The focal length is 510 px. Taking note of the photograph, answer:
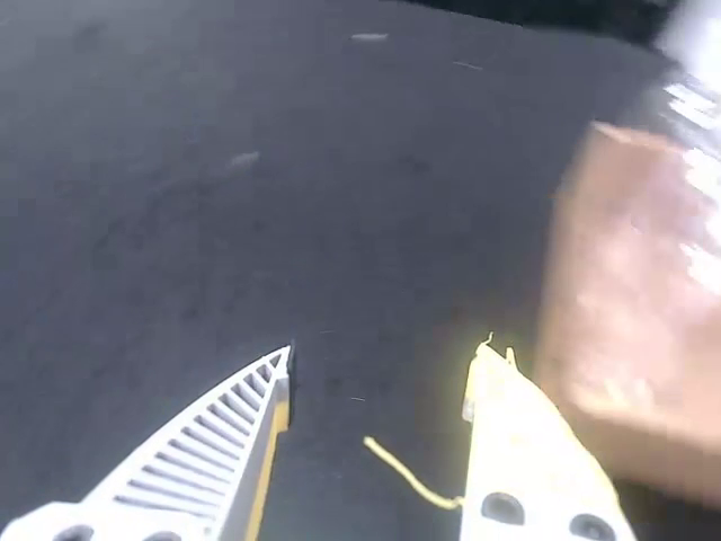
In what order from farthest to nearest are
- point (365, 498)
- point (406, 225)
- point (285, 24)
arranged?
point (285, 24)
point (406, 225)
point (365, 498)

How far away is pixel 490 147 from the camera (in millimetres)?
339

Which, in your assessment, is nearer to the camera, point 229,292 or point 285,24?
point 229,292

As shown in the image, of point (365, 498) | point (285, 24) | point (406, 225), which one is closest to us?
point (365, 498)

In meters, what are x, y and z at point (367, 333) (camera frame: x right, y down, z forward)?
(0.010, 0.033, 0.252)

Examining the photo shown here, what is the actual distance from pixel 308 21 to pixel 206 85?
0.115 m

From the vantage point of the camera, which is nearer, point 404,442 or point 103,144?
point 404,442

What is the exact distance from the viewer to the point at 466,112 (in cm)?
36.1

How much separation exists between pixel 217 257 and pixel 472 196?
15.5cm

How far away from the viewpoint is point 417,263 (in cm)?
27.9

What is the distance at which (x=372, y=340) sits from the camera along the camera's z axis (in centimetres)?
25.0

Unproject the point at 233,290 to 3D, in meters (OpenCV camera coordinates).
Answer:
(-0.059, 0.013, 0.266)

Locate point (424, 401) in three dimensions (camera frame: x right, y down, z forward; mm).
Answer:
(34, 62, 234)

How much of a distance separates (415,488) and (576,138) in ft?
0.839

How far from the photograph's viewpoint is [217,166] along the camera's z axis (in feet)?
1.058

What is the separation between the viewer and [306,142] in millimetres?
339

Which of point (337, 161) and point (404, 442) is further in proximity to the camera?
point (337, 161)

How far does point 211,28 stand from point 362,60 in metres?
0.129

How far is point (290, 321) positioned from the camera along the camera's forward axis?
0.838 ft

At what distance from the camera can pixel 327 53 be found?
40.2 cm

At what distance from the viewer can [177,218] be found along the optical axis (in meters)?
0.295

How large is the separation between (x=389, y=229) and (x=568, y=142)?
0.146 m
